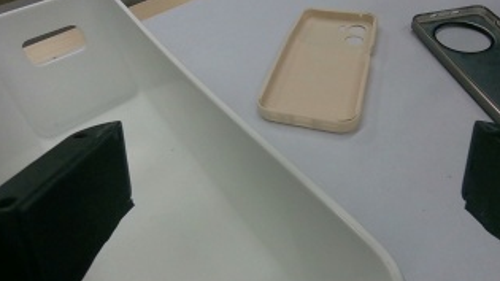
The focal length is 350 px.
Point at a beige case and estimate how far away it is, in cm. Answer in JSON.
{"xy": [311, 97], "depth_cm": 28.8}
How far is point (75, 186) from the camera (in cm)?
6.6
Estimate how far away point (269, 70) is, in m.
0.322
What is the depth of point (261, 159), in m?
0.138
